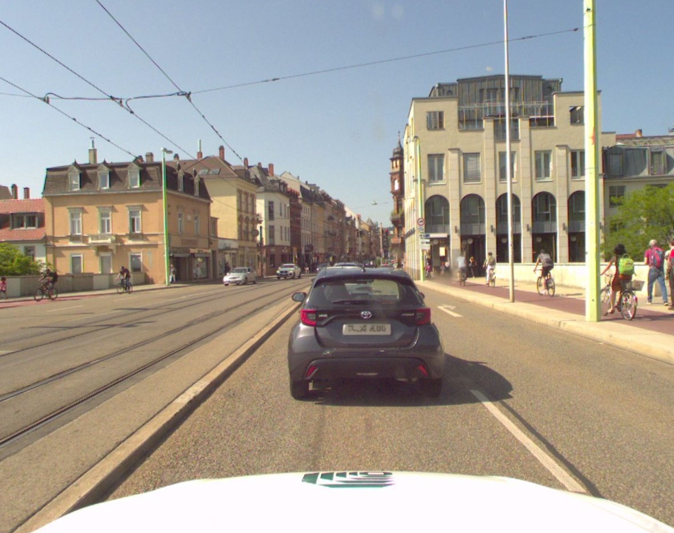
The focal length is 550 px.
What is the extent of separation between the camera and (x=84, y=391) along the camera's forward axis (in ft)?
21.5

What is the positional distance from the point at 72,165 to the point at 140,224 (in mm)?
8058

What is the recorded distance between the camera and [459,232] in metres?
44.7

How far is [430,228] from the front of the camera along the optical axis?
148 ft

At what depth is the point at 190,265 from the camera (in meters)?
53.8

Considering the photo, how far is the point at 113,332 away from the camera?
12.7m

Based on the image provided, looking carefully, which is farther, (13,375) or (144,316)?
(144,316)

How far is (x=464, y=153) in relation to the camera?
147ft

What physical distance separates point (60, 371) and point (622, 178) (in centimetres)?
4608

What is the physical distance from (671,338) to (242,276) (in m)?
36.5

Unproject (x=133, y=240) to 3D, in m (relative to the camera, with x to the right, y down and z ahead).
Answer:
(-17.68, -2.21, 48.01)

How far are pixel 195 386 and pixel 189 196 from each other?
48.8 metres

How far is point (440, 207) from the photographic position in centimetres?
4532

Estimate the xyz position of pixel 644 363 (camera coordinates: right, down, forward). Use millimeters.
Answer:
(4612, 1428, 8293)

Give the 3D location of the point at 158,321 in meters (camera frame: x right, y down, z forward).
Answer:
(-4.76, 1.45, 14.77)

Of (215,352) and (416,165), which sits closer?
(215,352)

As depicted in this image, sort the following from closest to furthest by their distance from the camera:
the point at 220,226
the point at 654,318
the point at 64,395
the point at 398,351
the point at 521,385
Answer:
the point at 398,351
the point at 64,395
the point at 521,385
the point at 654,318
the point at 220,226

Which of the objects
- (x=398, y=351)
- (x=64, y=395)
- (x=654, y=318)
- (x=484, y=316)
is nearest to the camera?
(x=398, y=351)

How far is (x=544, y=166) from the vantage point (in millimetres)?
44398

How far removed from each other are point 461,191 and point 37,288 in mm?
31118

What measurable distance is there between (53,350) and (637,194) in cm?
3874

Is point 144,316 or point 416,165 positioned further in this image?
point 416,165

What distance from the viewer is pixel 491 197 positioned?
44442 millimetres
